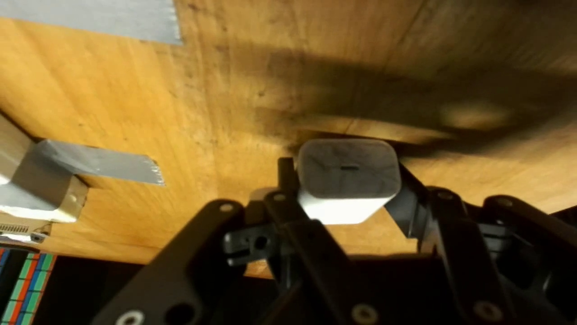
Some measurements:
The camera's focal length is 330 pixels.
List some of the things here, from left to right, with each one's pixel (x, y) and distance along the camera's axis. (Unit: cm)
- gray duct tape strip: [41, 181], 19.4 cm
- white plastic box: [345, 181], 13.9 cm

